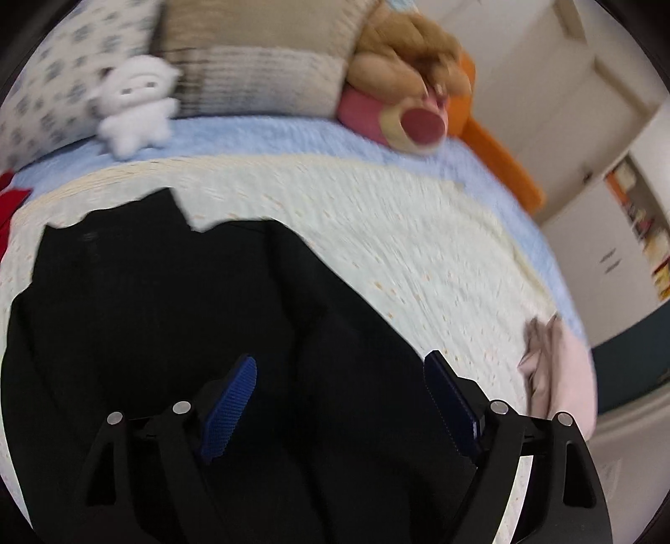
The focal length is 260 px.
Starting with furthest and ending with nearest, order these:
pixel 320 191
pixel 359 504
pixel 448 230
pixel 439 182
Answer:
pixel 439 182 > pixel 448 230 > pixel 320 191 > pixel 359 504

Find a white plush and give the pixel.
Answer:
[134, 104]

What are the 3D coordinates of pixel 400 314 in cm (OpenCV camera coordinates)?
(6.5, 2.8, 26.5)

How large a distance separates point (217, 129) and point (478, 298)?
478 mm

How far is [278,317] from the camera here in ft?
0.656

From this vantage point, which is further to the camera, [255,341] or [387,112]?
[387,112]

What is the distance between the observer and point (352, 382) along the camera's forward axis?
0.189 metres

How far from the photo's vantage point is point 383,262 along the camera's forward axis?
0.294m

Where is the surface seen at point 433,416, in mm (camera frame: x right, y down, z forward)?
(81, 111, 192)

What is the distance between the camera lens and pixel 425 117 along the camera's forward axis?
1.608 feet

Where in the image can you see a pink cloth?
[561,376]

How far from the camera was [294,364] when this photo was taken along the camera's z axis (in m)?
0.185

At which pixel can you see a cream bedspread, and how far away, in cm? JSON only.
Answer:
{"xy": [377, 234], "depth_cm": 31.8}

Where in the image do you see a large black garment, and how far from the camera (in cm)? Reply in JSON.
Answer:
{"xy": [176, 301], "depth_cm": 17.0}

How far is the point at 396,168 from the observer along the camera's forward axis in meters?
0.452

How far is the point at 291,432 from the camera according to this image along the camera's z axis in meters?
0.157

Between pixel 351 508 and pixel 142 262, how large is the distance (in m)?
0.250

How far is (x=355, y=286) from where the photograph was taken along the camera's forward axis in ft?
0.847

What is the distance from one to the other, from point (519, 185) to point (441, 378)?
952 mm

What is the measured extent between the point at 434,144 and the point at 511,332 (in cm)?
50.1

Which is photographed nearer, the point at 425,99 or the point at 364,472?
the point at 364,472
